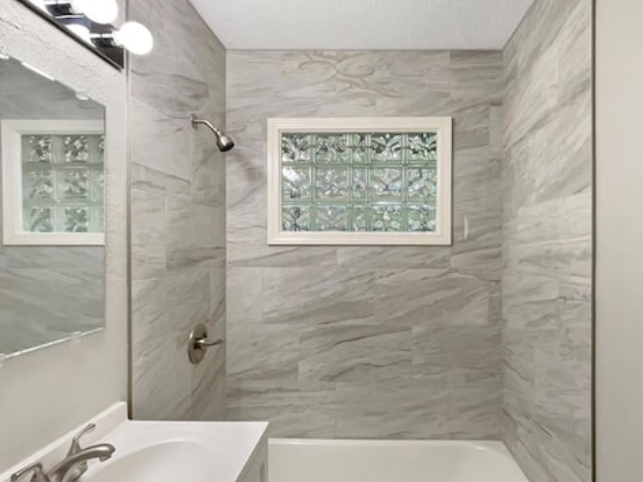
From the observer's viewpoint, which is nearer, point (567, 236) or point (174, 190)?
point (567, 236)

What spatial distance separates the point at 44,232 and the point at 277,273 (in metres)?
1.30

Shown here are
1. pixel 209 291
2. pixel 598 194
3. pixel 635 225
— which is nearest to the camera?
pixel 635 225

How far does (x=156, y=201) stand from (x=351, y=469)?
5.58ft

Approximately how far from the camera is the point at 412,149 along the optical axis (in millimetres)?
2294

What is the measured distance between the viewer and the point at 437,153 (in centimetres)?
222

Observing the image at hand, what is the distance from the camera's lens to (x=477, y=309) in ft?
7.02

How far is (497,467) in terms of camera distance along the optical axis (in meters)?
1.95

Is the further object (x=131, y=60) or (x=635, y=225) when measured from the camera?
(x=131, y=60)

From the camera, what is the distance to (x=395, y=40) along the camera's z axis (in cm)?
216

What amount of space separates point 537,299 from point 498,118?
108 cm

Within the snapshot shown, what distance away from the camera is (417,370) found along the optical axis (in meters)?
2.17

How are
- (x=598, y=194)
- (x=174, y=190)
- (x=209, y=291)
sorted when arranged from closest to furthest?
1. (x=598, y=194)
2. (x=174, y=190)
3. (x=209, y=291)

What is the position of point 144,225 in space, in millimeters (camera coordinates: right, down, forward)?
(-631, -49, 1549)

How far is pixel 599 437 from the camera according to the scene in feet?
3.83

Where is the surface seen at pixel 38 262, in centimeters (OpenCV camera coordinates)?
(-69, 6, 109)

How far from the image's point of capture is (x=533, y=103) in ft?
5.73

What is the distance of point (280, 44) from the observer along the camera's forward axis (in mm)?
2286

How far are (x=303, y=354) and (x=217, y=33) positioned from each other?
5.75ft

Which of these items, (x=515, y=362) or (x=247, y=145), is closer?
(x=515, y=362)

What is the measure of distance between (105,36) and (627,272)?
1.70m

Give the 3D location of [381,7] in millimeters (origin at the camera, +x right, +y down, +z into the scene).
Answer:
(284, -1057, 1875)

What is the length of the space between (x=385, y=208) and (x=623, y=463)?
159cm
